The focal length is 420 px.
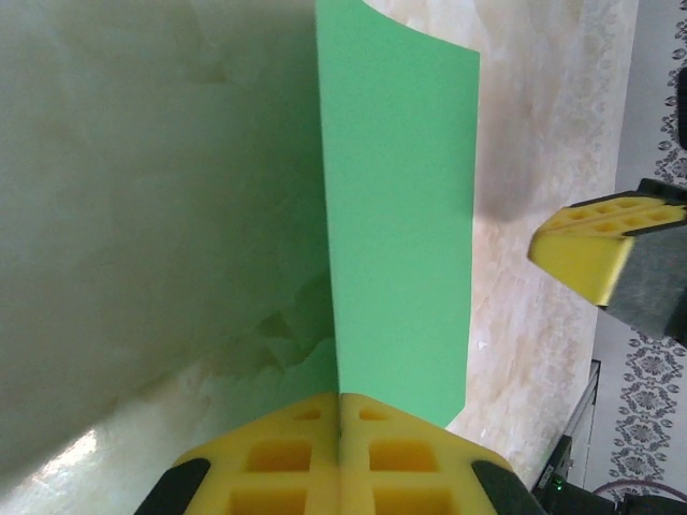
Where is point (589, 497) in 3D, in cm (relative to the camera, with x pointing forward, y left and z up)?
(43.9, -26.6, -24.8)

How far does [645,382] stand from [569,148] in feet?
1.63

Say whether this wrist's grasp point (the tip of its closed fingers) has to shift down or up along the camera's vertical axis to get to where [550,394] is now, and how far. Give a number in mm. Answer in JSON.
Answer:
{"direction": "down", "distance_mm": 105}

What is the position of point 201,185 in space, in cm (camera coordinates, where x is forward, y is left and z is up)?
(10.2, 3.3, 1.8)

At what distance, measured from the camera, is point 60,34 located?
0.08m

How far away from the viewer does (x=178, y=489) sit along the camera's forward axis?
0.187ft

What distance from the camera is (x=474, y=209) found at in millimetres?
226

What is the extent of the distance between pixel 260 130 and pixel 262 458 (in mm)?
81

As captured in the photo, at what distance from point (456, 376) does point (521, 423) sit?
17.2 cm

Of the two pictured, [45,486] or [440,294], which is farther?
[440,294]

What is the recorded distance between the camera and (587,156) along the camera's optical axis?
41.8cm

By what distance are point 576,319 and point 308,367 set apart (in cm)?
45.4

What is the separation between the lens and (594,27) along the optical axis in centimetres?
36.9

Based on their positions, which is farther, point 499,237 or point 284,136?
point 499,237

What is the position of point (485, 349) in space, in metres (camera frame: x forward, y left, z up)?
(0.270, -0.096, -0.056)

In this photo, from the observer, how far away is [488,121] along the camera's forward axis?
0.23 meters

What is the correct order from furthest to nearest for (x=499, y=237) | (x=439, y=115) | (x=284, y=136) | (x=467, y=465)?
(x=499, y=237) → (x=439, y=115) → (x=284, y=136) → (x=467, y=465)

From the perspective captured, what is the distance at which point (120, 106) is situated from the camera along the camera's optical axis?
0.281ft

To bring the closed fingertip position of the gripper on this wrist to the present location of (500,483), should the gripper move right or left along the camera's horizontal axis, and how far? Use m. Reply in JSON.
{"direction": "right", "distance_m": 0.022}

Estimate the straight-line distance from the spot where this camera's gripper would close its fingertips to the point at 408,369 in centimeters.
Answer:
10.7

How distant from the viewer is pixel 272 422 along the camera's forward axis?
7.7 centimetres

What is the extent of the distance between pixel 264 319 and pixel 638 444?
79.7cm

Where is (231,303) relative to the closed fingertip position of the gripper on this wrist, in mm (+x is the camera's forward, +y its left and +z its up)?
(20, 29, 23)

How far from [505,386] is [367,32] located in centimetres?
26.7

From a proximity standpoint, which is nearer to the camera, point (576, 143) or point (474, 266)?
point (474, 266)

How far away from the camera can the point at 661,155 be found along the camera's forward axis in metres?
0.59

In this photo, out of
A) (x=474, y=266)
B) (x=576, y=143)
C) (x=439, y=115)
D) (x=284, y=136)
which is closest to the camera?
(x=284, y=136)
